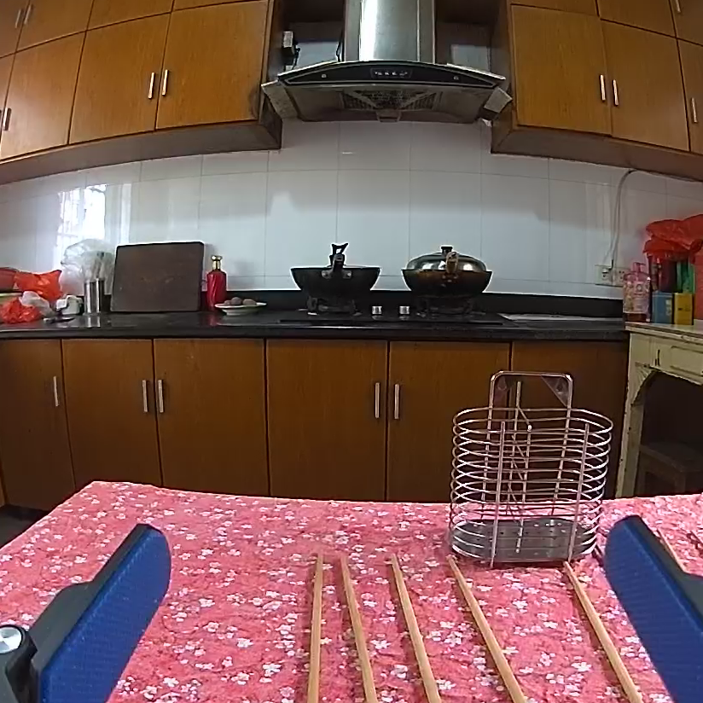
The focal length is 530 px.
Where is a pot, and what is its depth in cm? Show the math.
Position in the image: (444, 272)
Opposite edges: (403, 271), (490, 271)
Span in the image = 490 - 403 = 87 px
Physical span ~ 30.2 cm
Depth = focal length * physical span / span in the image = 530 * 30.2 / 87 = 184.0 cm
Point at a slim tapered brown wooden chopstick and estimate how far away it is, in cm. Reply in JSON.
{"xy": [587, 607], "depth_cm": 37.3}
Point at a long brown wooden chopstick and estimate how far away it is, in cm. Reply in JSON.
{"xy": [350, 592], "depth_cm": 40.0}
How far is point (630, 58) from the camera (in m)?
1.640
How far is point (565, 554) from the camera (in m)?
0.453
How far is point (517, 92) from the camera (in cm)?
166.0
